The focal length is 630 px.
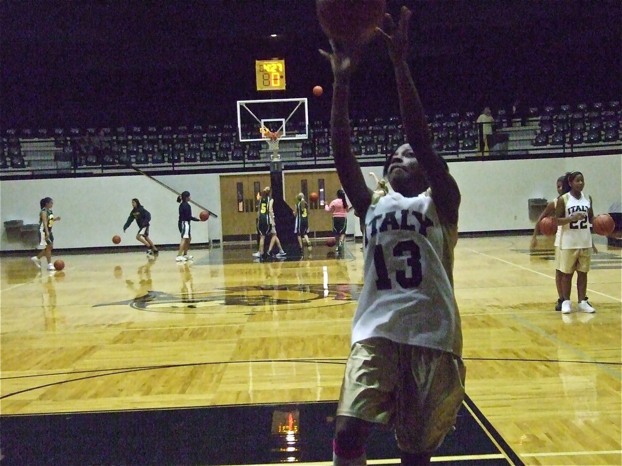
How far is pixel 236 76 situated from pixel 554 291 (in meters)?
16.4

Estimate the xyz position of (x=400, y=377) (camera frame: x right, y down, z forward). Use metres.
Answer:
(0.32, 0.52, 2.23)

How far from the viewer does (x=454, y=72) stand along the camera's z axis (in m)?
21.8

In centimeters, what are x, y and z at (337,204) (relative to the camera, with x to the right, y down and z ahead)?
(62, -66, 1454)

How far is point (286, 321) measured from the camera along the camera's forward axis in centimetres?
695

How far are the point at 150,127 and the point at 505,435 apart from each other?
21011 millimetres

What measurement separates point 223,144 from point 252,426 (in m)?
18.9

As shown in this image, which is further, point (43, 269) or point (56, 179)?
point (56, 179)

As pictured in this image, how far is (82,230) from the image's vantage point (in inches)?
771

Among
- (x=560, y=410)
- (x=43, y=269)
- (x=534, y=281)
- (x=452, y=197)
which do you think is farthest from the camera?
(x=43, y=269)

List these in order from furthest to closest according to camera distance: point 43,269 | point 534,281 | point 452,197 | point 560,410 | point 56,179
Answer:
1. point 56,179
2. point 43,269
3. point 534,281
4. point 560,410
5. point 452,197

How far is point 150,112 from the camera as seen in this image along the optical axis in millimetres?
22562

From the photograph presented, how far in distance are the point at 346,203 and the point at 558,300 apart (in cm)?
810

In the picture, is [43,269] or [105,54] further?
[105,54]

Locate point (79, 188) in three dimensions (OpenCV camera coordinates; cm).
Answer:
(-718, -137, 1939)

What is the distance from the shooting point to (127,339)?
6.33m

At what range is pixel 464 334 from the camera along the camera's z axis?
19.9ft

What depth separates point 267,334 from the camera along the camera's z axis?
6320 mm

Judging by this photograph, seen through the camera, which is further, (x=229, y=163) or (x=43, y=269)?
(x=229, y=163)

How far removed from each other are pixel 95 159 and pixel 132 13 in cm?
630

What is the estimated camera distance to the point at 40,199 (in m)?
19.1

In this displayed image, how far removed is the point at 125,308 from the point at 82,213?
1222 cm

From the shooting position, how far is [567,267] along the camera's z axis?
6855mm
